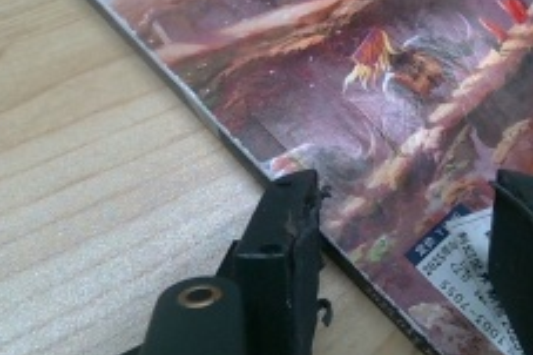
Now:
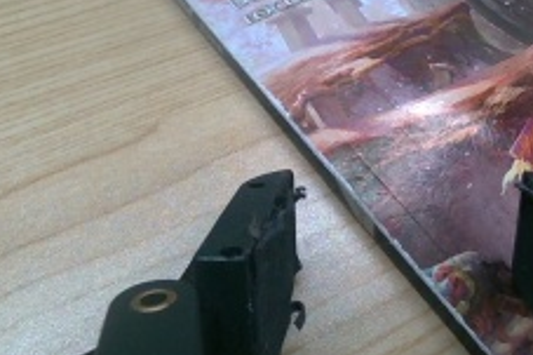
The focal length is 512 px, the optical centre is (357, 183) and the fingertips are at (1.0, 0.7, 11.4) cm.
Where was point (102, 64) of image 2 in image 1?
out of view
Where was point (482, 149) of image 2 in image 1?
[325, 55]
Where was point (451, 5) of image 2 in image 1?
out of view
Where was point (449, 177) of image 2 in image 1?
[292, 80]
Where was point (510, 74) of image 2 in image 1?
out of view
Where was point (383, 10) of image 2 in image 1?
out of view
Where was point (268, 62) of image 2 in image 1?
out of view
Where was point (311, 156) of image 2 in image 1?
[160, 72]
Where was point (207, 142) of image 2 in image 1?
[55, 63]
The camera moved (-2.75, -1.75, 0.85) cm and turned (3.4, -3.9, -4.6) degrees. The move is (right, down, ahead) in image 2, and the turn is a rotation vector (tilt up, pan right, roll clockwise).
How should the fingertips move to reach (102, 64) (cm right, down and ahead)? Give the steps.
Match in image 1: out of view, so can't triangulate
Depth ≈ 13.1 cm
Right of the camera = (x - centre x) * depth / focal length = (102 - 357) * 13.1 / 512 = -6.5 cm
Down from the camera = (y - centre y) * depth / focal length = (64 - 183) * 13.1 / 512 = -3.0 cm
From the fingertips = (right, down, depth) - fingertips = (-6.5, -3.0, 13.1) - (1.0, 0.7, 11.4) = (-7.5, -3.7, 1.7) cm
Between the fingers? no
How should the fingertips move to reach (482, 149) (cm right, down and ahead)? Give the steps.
Match in image 1: (325, 55)
Lens distortion: small
Corrected for the turn = (325, 55) rotated by (-3.4, 3.9, 4.6) degrees = (369, 86)
Shift in x = 369 - 482 = -113 px
Pixels from centre = 369 - 357 = 12 px
Depth = (focal length * move right - pixels from centre * move ahead) / shift = (512 * (-2.75) - 12 * 0.85) / (-113) = (-1408 - 10.2) / (-113) = -1418.2 / (-113) = 12.6 cm
Right of the camera = (x - centre x) * depth / focal length = (482 - 357) * 12.6 / 512 = 3.1 cm
Down from the camera = (y - centre y) * depth / focal length = (149 - 183) * 12.6 / 512 = -0.8 cm
From the fingertips = (right, down, depth) - fingertips = (3.1, -0.8, 12.6) - (1.0, 0.7, 11.4) = (2.1, -1.5, 1.2) cm
Between the fingers? no
